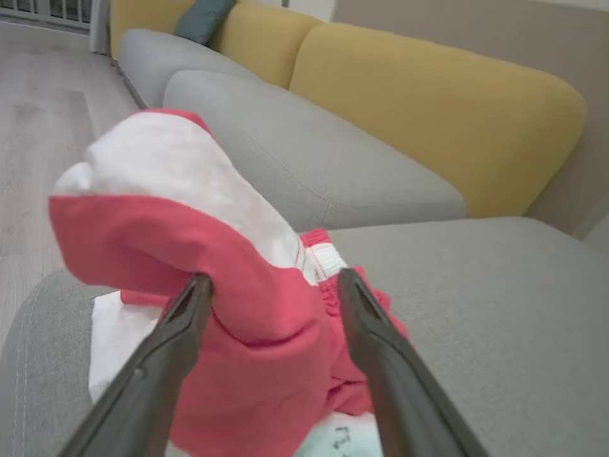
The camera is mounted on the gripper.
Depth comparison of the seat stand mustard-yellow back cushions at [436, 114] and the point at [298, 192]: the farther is the seat stand mustard-yellow back cushions at [436, 114].
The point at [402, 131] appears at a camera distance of 1.145 metres.
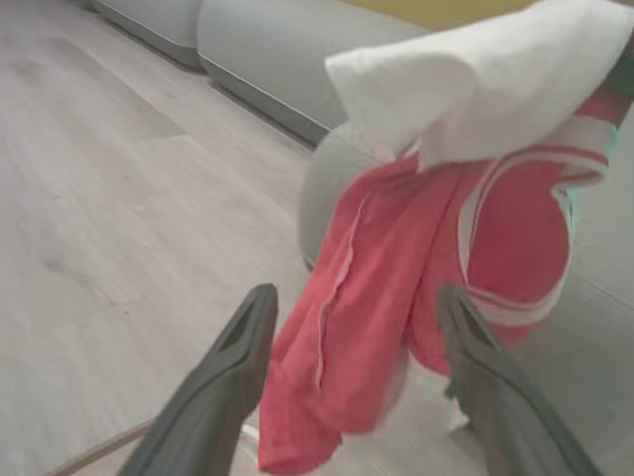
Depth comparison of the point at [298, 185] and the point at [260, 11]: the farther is the point at [260, 11].
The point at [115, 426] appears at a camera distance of 0.579 metres.
